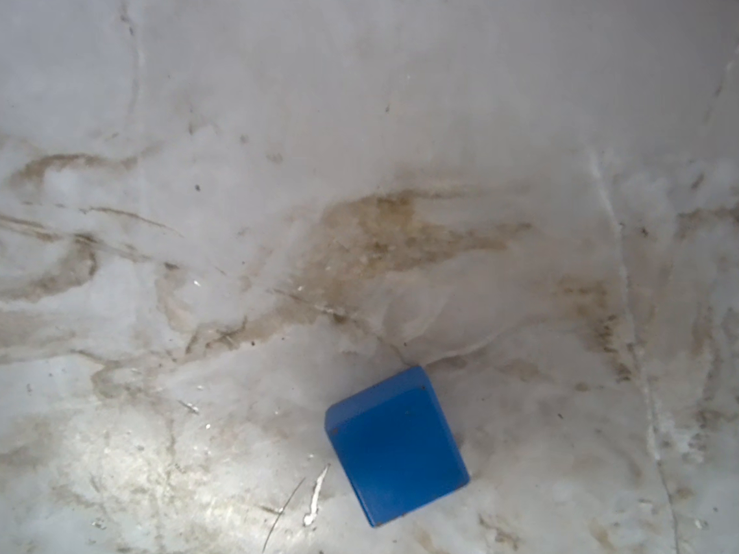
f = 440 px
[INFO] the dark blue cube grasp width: 0.029 meters
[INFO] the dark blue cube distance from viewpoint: 0.113 meters
